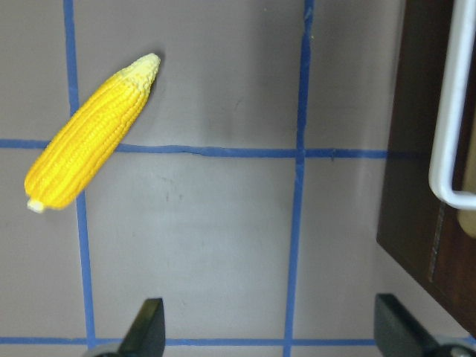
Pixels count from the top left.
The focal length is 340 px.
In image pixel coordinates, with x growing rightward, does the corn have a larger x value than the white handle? no
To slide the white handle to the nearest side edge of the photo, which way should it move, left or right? right
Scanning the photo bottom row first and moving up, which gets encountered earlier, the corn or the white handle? the corn
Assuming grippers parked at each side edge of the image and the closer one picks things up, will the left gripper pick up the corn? yes
